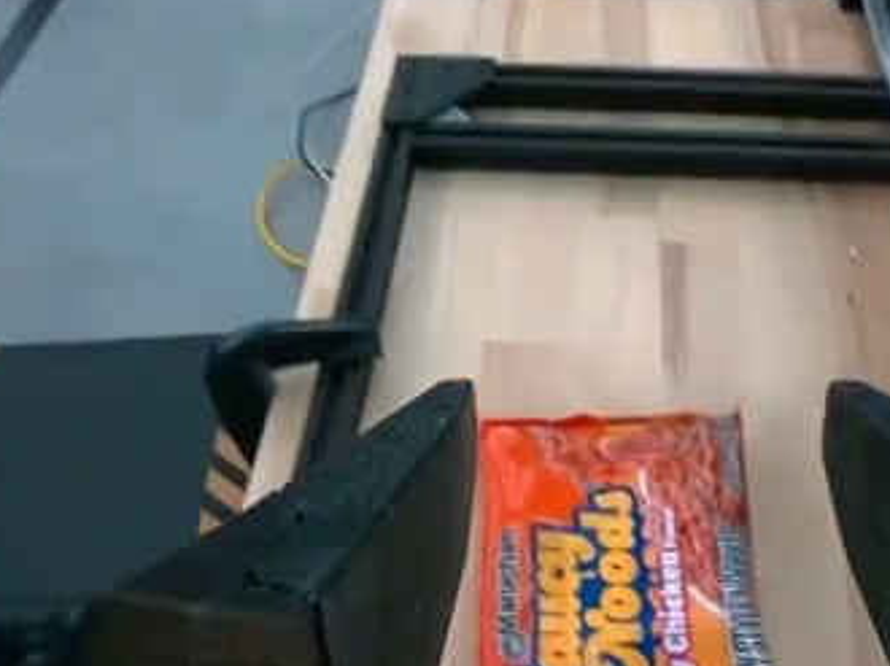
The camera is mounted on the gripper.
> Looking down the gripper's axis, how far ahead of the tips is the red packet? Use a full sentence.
Ignoring sideways offset, the red packet is ahead of the fingertips along the gripper's pointing direction by 170 mm.
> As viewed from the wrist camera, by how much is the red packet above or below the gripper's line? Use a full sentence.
Looking through the wrist camera, the vertical separation between the gripper's forward line and the red packet is 166 mm down.
